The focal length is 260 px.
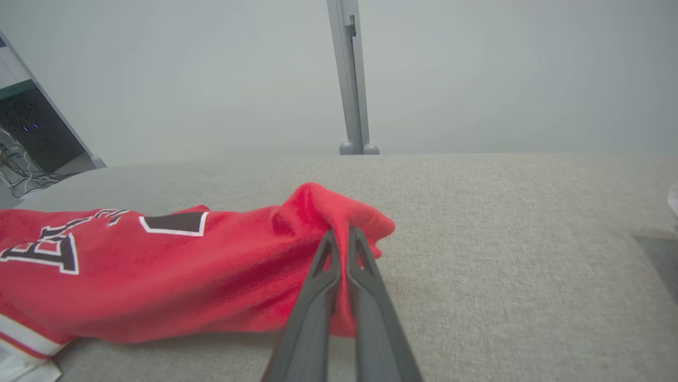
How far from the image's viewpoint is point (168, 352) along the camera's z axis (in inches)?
6.53

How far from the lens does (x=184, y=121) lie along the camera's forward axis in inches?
30.35

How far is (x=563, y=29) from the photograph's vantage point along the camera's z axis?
0.41 metres

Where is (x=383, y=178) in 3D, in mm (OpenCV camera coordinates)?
(52, -40, 295)

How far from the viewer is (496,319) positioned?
15.1 cm

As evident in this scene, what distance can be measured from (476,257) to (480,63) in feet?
1.51

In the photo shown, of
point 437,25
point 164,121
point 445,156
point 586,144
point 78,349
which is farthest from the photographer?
point 164,121

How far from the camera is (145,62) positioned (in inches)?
26.60

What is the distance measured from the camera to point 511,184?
0.26 meters

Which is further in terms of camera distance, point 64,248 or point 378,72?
point 378,72

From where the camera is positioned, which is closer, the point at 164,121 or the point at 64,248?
the point at 64,248

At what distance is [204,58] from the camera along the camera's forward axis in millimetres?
631

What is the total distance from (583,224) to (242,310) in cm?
25.3

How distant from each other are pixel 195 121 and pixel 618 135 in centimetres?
101.5

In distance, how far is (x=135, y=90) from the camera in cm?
74.0

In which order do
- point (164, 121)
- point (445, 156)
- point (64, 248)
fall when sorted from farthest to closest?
1. point (164, 121)
2. point (445, 156)
3. point (64, 248)

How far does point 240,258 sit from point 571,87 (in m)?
0.64

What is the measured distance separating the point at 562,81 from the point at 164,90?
0.94 m

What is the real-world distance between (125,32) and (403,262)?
883 millimetres

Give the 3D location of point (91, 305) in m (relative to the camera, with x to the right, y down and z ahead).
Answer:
(-0.137, 0.051, 0.142)

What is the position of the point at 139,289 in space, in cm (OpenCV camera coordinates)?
(-10.6, 4.1, 13.8)

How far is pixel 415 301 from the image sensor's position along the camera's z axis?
0.548 ft

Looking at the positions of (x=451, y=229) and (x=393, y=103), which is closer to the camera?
(x=451, y=229)
